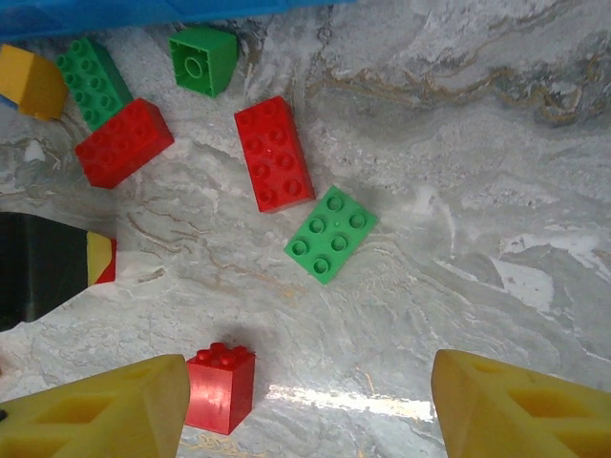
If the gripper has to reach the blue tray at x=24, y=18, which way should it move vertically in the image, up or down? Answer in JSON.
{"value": "up"}
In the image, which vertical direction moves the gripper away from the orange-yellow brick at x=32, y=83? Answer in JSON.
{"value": "down"}
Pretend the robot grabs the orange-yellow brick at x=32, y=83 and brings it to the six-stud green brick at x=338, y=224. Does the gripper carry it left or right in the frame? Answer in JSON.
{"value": "right"}
